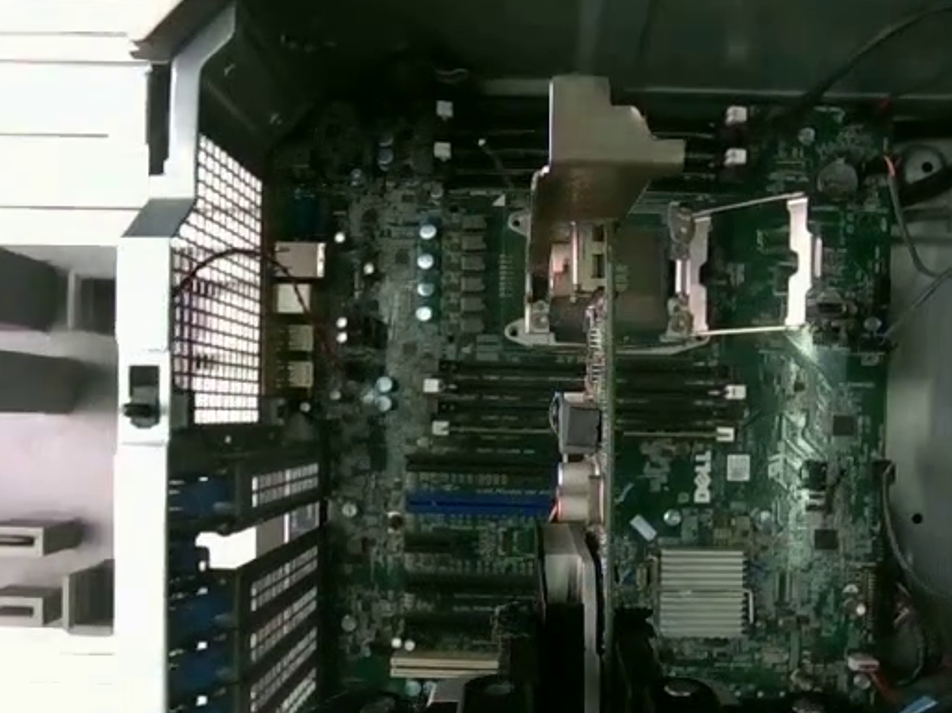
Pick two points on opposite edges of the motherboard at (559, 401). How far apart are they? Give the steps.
True size ≈ 28.9 cm
Edge pixels: (314, 401), (882, 401)
Size in the image = 882 - 314 = 568 px
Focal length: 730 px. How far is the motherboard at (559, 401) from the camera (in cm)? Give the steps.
Distance = focal length · true size / size in the image = 730 · 28.9 / 568 = 37.1 cm
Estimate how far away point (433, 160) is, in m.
0.370
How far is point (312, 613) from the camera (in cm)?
35.9
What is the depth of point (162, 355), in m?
0.226
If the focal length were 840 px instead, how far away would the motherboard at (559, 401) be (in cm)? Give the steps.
Distance = focal length · true size / size in the image = 840 · 28.9 / 568 = 42.7 cm
